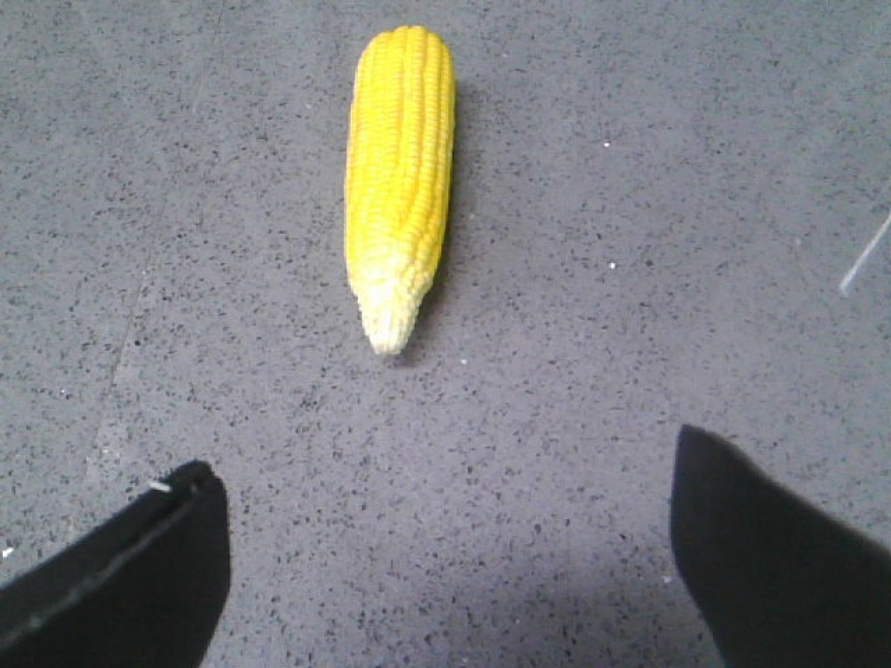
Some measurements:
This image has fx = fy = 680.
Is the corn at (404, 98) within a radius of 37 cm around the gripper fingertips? yes
